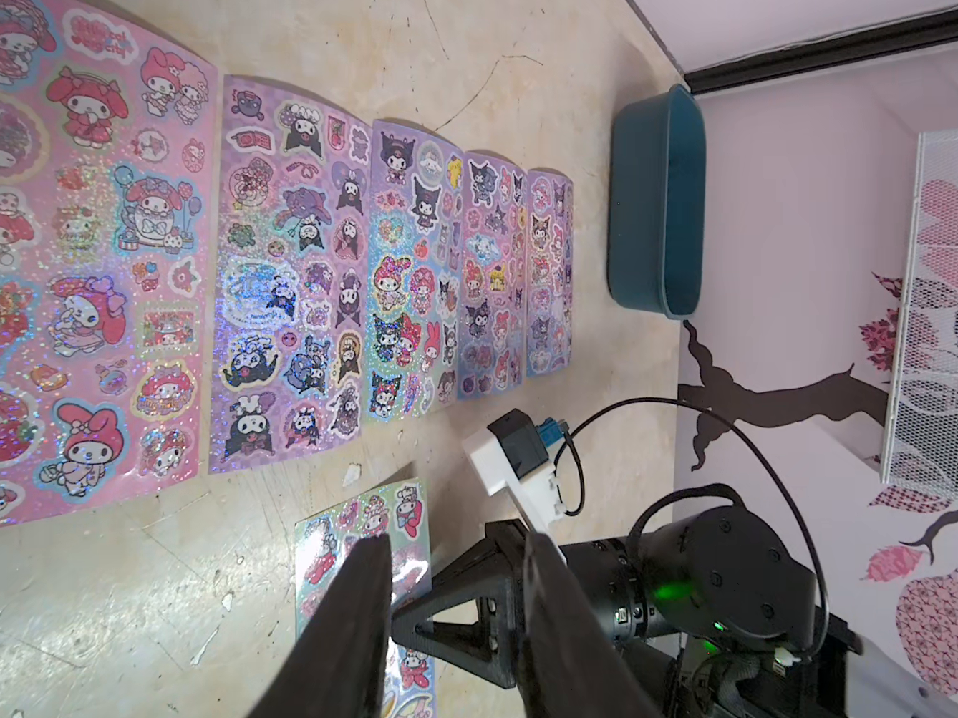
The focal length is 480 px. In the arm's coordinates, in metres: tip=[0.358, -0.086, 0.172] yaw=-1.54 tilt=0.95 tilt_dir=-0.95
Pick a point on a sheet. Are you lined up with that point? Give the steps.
Sheet: at (53, 404)
Going straight down, the gripper lands at: (163, 429)
Error right in the image ~ -0.035 m
Error up in the image ~ 0.015 m
Image right, in the arm's axes = (cos(yaw), sin(yaw)) = (cos(-1.54), sin(-1.54)) = (0.031, -1.000)
Image up, in the arm's axes = (-sin(yaw), cos(yaw)) = (1.000, 0.031)
Move = error right * image right + error up * image up = -0.035 * (0.031, -1.000) + 0.015 * (1.000, 0.031) = (0.014, 0.035) m
New position = tip + move = (0.358, -0.086) + (0.014, 0.035) = (0.372, -0.051) m
Length of the move = sqrt(0.014**2 + 0.035**2) = 0.038 m
Lined up (within 0.02 m)? 0.038 >= 0.02, so no
